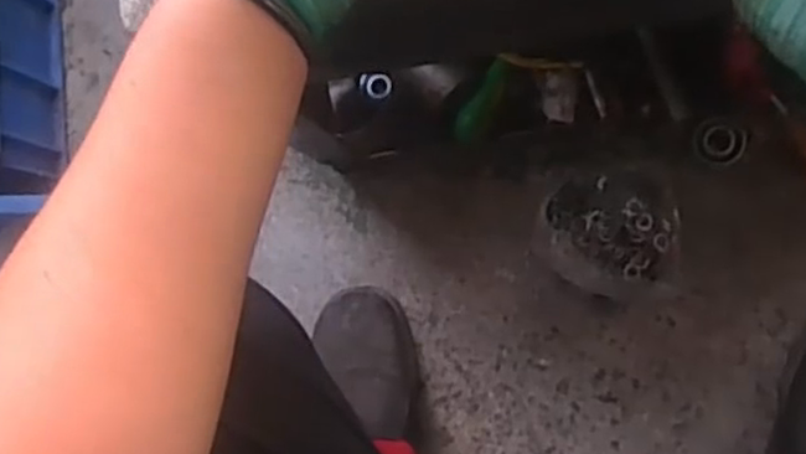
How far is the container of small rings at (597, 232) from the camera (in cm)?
76.0
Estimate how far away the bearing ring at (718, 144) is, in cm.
77.3
